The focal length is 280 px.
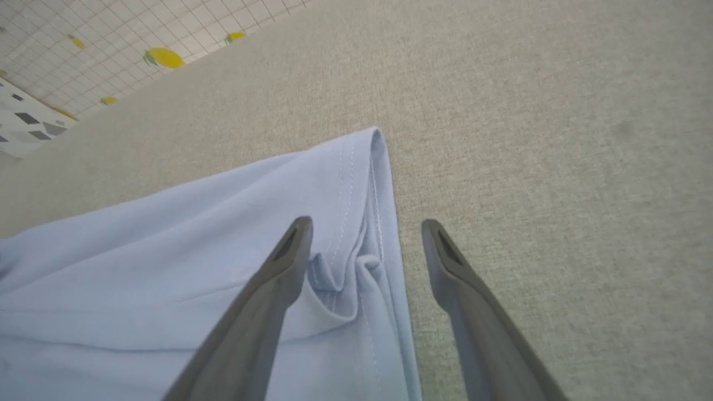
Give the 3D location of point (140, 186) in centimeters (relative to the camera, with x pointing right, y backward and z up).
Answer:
(-18.3, -23.1, 1.1)

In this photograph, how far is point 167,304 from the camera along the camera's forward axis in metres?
0.162

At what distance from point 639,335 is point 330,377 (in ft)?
0.410

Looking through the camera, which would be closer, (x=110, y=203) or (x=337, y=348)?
(x=337, y=348)

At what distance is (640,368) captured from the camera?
9.4 cm

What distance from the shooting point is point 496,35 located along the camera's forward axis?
18.1 cm

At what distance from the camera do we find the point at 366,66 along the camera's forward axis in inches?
8.12

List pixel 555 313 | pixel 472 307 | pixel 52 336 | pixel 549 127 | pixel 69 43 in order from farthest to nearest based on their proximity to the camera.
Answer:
pixel 69 43 > pixel 52 336 > pixel 549 127 > pixel 555 313 > pixel 472 307

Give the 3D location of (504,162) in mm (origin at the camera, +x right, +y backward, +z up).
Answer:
(76, -140, 19)

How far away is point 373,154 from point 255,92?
13.9cm

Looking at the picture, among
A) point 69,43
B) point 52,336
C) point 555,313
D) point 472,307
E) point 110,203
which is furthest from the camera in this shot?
point 69,43

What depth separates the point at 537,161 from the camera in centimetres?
13.5

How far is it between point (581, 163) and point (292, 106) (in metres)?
0.185

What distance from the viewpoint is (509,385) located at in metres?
0.052

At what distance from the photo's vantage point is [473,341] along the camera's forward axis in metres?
0.064

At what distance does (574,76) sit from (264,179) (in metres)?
0.192

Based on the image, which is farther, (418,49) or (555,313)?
(418,49)

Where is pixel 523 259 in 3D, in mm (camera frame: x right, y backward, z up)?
(74, -119, -27)

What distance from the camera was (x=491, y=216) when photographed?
5.14 inches

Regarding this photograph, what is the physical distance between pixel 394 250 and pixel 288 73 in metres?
0.183

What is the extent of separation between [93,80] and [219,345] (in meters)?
1.196

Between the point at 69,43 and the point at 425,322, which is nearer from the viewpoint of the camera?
the point at 425,322

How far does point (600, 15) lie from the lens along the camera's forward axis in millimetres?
165
